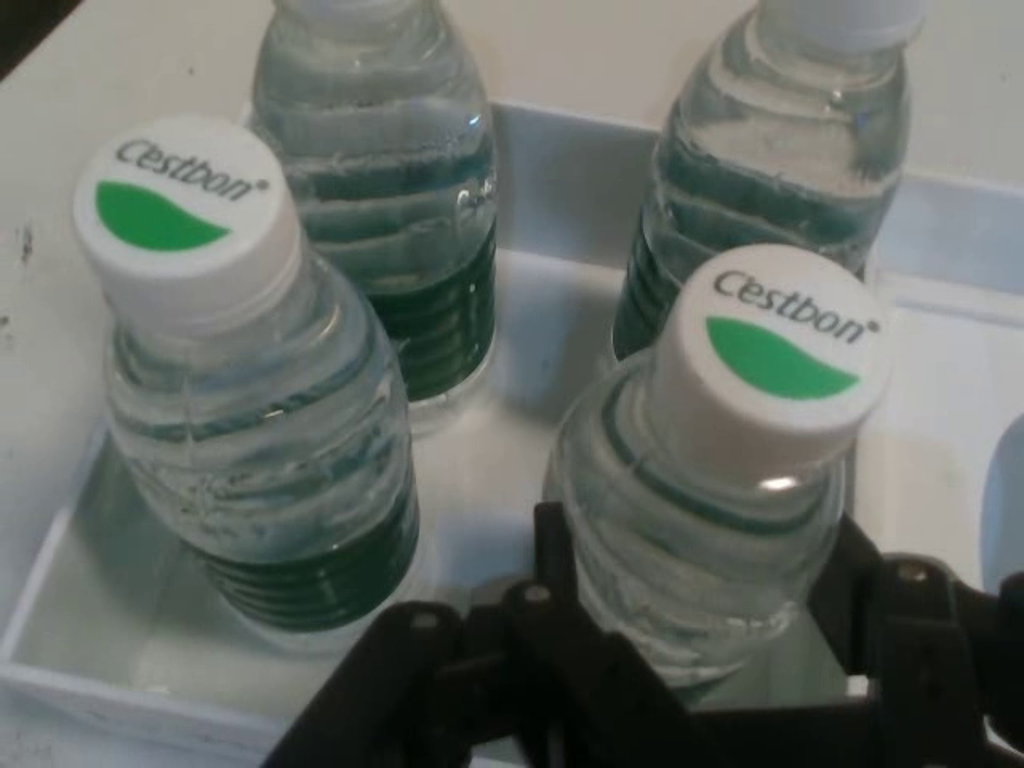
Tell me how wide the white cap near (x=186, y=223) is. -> 3 cm
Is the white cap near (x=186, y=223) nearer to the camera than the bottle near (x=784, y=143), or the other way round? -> The white cap
